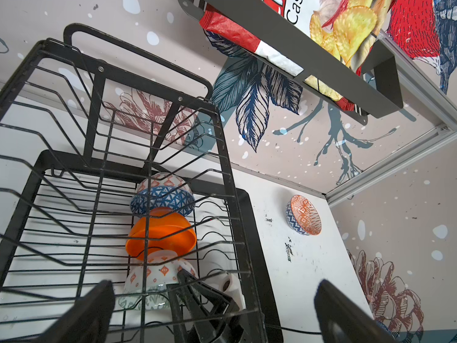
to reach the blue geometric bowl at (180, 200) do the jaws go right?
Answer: no
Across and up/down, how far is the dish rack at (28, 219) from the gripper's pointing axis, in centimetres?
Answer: left by 27.8 centimetres and down by 11.5 centimetres
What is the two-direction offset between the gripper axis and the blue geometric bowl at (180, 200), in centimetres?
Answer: left by 5.4 centimetres and down by 11.9 centimetres
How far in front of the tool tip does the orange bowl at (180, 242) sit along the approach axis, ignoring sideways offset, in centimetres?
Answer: about 21.1 centimetres
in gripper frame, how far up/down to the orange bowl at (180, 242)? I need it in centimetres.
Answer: down by 17.9 centimetres
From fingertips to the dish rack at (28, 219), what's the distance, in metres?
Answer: about 0.357 metres
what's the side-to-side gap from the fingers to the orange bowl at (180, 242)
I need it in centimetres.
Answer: left by 5.4 centimetres
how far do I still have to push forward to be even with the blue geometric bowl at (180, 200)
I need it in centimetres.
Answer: about 24.4 centimetres
